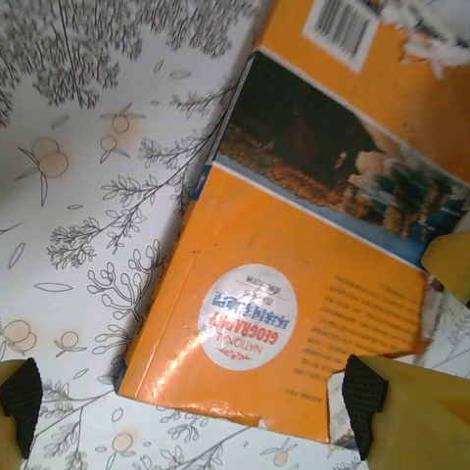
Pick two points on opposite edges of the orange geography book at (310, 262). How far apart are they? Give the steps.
Real size ~ 20.2 cm
Opposite edges: (244, 423), (405, 34)
Apparent size = sqrt((405 - 244)**2 + (423 - 34)**2) = 421 px
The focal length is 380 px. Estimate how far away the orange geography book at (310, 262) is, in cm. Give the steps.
Distance = focal length * real size / apparent size = 380 * 20.2 / 421 = 18.2 cm
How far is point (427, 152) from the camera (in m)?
0.195
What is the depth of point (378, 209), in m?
0.188
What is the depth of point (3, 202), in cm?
13.9
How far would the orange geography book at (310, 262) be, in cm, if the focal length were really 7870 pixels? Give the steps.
Distance = focal length * real size / apparent size = 7870 * 20.2 / 421 = 377.6 cm
